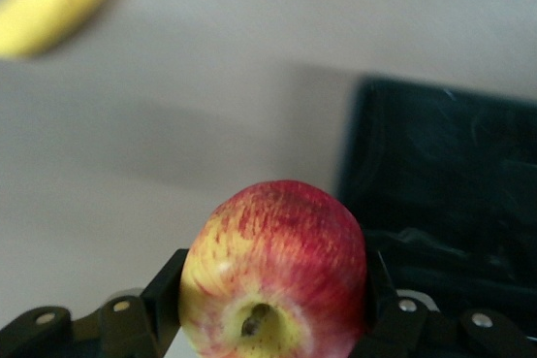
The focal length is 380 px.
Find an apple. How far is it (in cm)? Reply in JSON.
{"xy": [272, 286], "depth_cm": 11.3}
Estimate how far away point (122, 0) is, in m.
0.314
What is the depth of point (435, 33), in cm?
29.5
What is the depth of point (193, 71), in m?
0.323
